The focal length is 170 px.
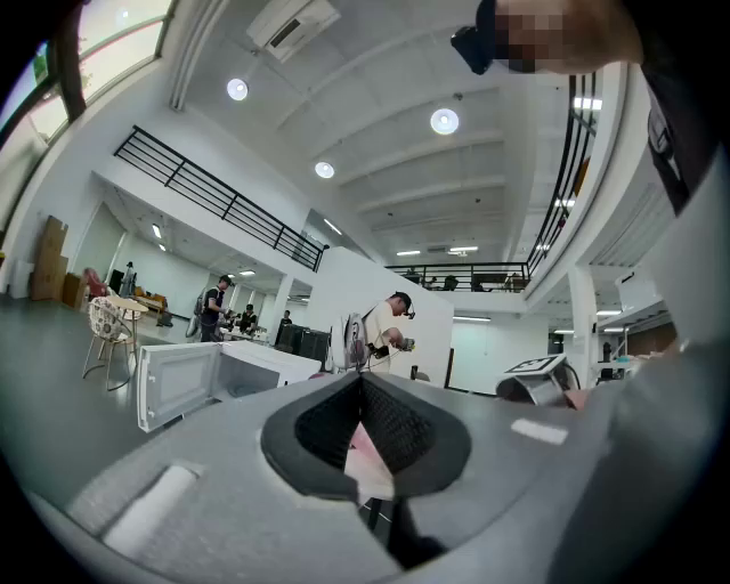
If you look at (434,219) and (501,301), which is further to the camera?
(434,219)

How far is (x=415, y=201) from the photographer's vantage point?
5.14 m

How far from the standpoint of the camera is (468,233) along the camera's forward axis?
556.2 centimetres

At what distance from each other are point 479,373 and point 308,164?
8020mm

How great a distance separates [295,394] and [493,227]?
23.155 feet

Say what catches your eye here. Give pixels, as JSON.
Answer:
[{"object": "white microwave", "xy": [195, 379]}]

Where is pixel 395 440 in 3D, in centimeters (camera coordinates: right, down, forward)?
(1.5, 7.5, 6.9)

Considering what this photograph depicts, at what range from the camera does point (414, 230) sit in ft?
20.59

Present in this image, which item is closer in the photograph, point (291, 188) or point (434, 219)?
point (291, 188)

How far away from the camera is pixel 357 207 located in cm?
603.3

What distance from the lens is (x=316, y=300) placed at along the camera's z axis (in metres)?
4.64

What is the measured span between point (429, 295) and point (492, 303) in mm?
2295

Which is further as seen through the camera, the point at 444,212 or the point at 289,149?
the point at 444,212

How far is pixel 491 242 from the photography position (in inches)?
216.65

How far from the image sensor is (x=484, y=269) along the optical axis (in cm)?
433.9

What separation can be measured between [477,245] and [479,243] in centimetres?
12.5

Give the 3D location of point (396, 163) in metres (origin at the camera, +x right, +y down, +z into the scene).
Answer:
(0.894, -3.534, 4.123)

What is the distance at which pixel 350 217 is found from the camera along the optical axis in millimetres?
6154
